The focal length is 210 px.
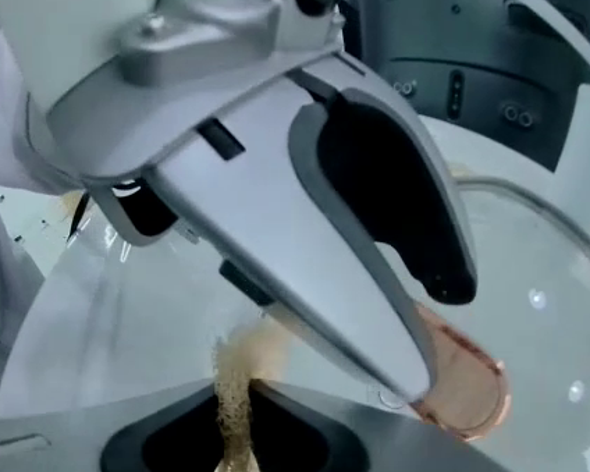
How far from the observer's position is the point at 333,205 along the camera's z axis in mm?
59

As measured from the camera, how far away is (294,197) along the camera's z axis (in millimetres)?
54

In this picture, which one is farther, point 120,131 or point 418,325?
point 418,325

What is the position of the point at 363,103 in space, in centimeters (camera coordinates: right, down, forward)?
(3.1, -5.6, 8.6)

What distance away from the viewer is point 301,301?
0.050m

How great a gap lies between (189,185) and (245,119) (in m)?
0.024

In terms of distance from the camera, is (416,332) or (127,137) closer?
(127,137)

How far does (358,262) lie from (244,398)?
0.064m

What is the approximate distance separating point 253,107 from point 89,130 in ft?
0.141

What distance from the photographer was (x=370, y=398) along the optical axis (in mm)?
181

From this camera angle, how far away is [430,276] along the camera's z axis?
0.104 m

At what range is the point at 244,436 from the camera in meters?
0.057

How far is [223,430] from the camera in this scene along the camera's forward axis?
55mm

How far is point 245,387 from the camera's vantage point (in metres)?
0.066

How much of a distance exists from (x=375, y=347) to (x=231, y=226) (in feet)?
0.169

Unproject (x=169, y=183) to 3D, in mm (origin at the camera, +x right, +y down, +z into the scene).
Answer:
(-29, -14, 44)
